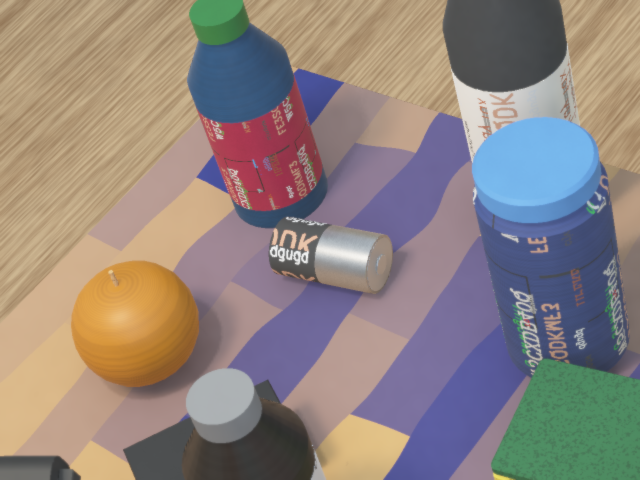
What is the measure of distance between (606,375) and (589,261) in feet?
0.191

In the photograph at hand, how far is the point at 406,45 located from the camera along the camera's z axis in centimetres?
200.1

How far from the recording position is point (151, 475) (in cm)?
77.1

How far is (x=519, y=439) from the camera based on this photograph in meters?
0.735

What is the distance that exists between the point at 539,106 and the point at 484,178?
0.092 m

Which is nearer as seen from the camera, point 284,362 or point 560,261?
point 560,261

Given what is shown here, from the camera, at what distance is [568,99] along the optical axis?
31.80 inches

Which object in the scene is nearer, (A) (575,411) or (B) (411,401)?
(A) (575,411)

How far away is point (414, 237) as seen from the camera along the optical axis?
0.892 m

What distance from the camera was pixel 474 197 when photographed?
739 mm

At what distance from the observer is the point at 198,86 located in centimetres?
86.2

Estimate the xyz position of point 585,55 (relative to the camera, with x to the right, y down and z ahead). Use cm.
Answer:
(32.1, -22.3, 190.9)

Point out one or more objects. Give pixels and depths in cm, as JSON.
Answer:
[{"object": "battery", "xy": [331, 254], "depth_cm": 85.6}, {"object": "jar", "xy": [551, 244], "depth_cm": 71.6}]

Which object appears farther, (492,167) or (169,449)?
(169,449)

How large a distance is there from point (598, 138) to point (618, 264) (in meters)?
1.068

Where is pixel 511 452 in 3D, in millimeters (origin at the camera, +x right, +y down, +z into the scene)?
(89, 98, 731)

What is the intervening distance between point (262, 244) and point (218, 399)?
258mm

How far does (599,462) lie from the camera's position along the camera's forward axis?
0.716 m
